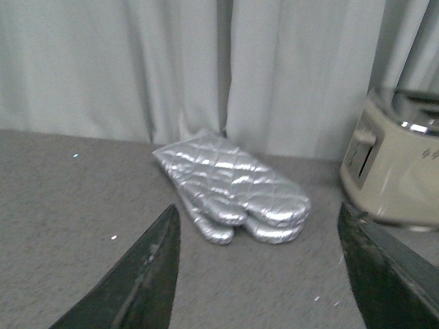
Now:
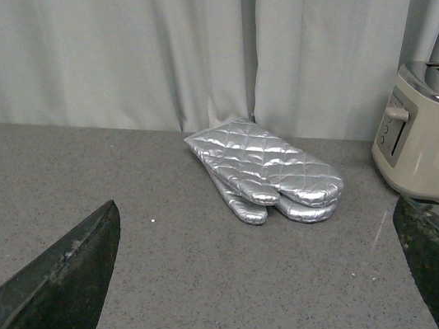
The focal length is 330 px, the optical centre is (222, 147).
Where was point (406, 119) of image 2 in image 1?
[373, 143]
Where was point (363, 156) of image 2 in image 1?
[331, 176]
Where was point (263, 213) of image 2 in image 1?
[230, 233]
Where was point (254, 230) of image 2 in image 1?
[219, 250]
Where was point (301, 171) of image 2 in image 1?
[270, 191]
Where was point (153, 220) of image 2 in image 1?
[114, 237]
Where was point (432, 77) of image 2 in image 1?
[399, 104]
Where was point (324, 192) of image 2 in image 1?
[291, 213]
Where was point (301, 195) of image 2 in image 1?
[268, 215]
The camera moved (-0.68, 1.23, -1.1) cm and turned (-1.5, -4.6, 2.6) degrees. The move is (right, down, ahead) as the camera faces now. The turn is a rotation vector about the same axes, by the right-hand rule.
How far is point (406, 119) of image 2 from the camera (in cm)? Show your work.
In image 1: (373, 143)
Lens distortion: small
With the camera's turn undone = (373, 143) rotated by (1.5, 4.6, -2.6) degrees = (406, 126)
Parallax in y = 126 - 119 = 7 px, too small to triangulate
Depth by eye ≈ 49.4 cm
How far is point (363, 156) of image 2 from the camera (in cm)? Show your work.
In image 1: (331, 176)
Lens distortion: small
With the camera's turn undone = (331, 176) rotated by (1.5, 4.6, -2.6) degrees = (362, 162)
Parallax in y = 162 - 156 = 6 px, too small to triangulate
Depth by eye ≈ 64.5 cm
